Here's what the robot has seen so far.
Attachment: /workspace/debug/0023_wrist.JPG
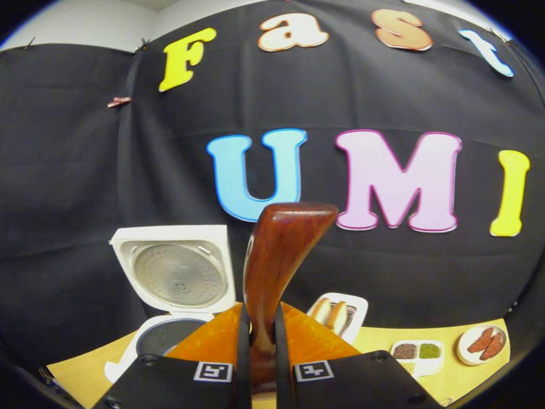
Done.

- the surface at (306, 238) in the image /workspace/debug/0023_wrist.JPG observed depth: 0.090 m.
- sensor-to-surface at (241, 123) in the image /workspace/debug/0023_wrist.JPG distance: 0.655 m.
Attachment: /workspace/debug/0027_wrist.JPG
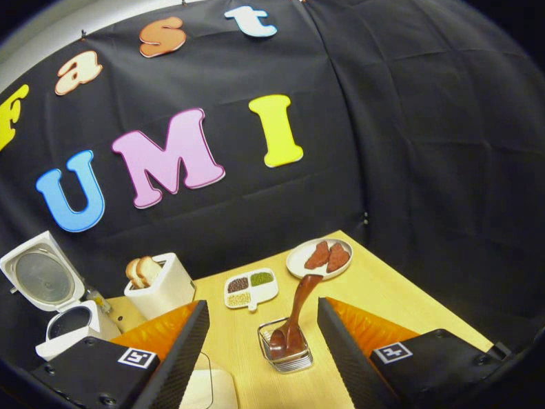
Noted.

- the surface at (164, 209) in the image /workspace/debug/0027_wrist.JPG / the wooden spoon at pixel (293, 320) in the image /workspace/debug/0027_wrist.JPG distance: 0.610 m.
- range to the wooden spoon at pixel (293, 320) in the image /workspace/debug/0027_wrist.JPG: 0.327 m.
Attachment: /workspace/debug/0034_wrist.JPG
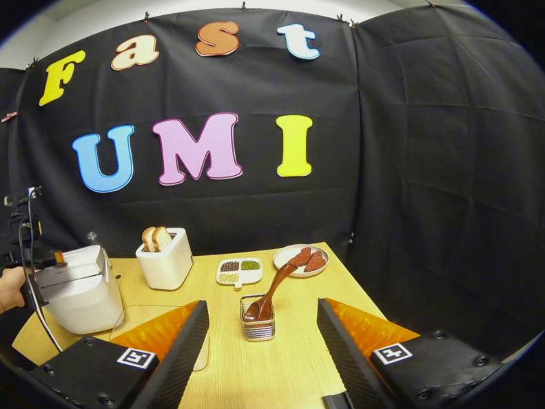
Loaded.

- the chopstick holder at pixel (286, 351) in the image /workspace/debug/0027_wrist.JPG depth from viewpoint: 0.286 m.
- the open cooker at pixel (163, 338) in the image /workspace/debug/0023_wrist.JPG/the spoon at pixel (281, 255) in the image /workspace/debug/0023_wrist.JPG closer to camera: The spoon.
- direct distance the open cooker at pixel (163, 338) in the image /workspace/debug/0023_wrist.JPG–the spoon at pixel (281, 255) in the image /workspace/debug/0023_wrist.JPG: 0.495 m.
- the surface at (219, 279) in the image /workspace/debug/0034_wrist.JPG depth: 0.670 m.
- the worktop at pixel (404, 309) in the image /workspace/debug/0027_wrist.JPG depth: 0.361 m.
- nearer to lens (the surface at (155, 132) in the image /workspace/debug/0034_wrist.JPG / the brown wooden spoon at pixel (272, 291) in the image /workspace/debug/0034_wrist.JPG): The brown wooden spoon at pixel (272, 291) in the image /workspace/debug/0034_wrist.JPG.
